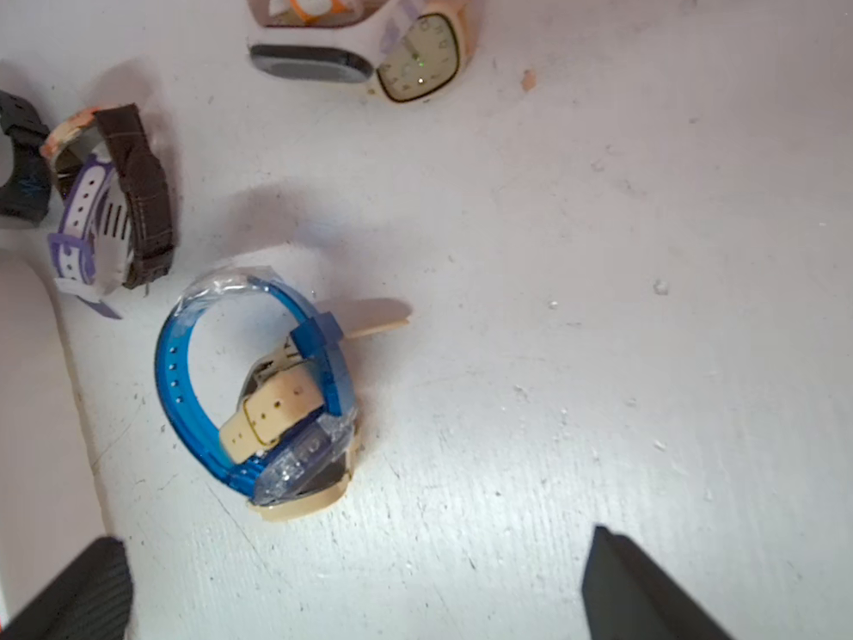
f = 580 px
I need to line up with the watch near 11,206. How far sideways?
left: 16.5 cm
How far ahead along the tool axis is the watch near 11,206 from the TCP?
17.8 cm
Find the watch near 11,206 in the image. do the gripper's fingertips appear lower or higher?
lower
